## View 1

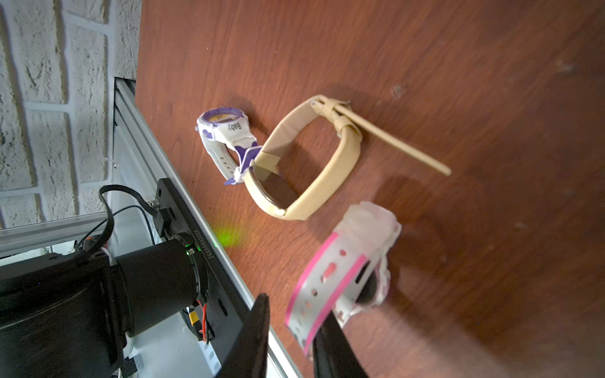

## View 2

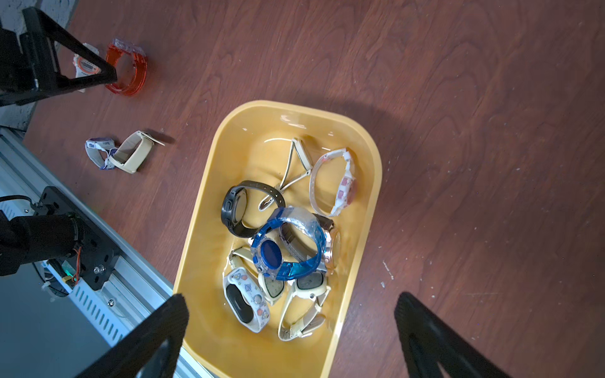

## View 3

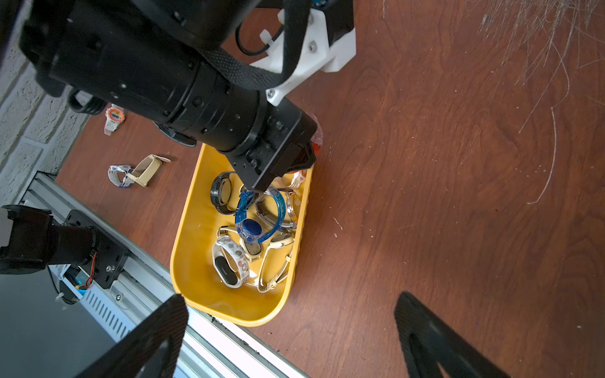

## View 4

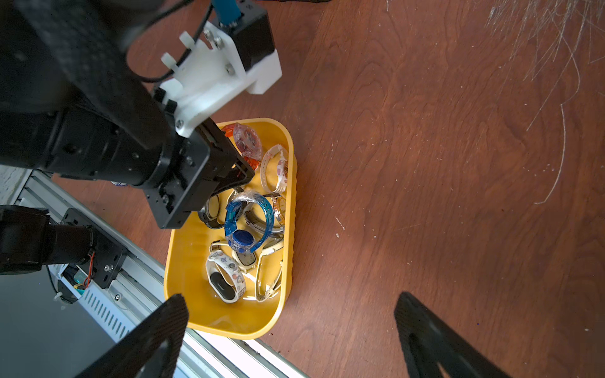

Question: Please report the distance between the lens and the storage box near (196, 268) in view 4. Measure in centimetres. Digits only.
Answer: 29.7

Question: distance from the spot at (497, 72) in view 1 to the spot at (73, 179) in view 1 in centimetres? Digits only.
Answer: 55.0

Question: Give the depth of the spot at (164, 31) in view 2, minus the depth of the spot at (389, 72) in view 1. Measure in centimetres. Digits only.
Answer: 23.2

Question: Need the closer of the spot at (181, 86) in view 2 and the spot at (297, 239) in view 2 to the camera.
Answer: spot at (297, 239) in view 2

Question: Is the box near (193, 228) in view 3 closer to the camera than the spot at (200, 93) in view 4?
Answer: no

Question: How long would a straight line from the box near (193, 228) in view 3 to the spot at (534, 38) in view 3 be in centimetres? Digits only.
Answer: 51.9

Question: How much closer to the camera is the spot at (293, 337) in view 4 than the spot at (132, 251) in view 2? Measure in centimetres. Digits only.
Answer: 4.3

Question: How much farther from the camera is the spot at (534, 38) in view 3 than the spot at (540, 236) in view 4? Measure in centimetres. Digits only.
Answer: 5.5

